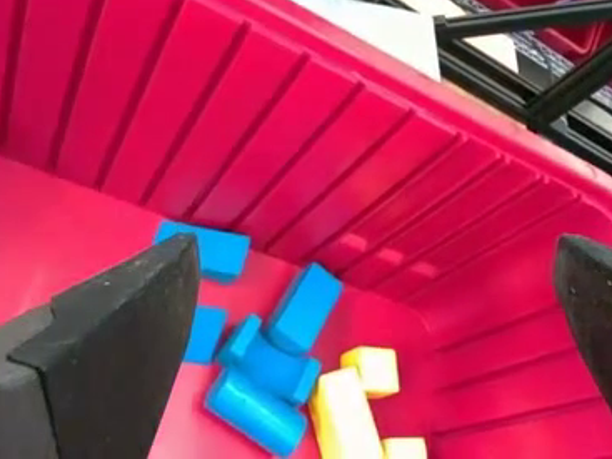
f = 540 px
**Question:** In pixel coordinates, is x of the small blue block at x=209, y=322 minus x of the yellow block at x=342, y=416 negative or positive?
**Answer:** Negative.

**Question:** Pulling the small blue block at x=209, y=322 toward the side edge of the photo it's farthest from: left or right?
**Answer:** Right.

